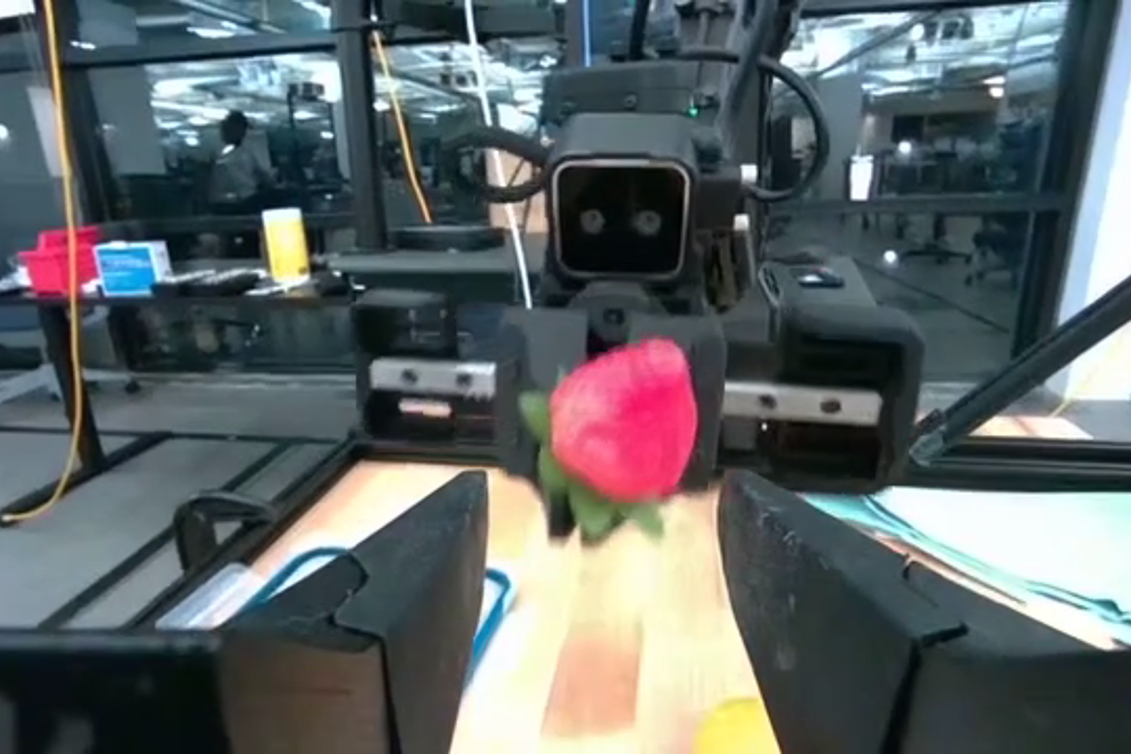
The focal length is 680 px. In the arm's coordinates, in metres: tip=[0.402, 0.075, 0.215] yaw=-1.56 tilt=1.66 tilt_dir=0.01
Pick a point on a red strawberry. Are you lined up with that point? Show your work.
Red strawberry: at (621, 405)
Spot straight below the gripper: below the picture
Gap right in the picture: about 0.005 m
Gap up in the picture: about 0.033 m
Picture right, in the arm's axes = (cos(yaw), sin(yaw)) = (cos(-1.56), sin(-1.56)) = (0.011, -1.000)
Picture up, in the arm's axes = (-sin(yaw), cos(yaw)) = (1.000, 0.011)
Move = gap right * picture right + gap up * picture up = 0.005 * (0.011, -1.000) + 0.033 * (1.000, 0.011) = (0.033, -0.005) m
Goal = tip + move = (0.402, 0.075) + (0.033, -0.005) = (0.435, 0.070) m
Distance to move = sqrt(0.033^2 + (-0.005)^2) = 0.033 m
Lined up (within 0.02 m)? 0.033 >= 0.02, so no
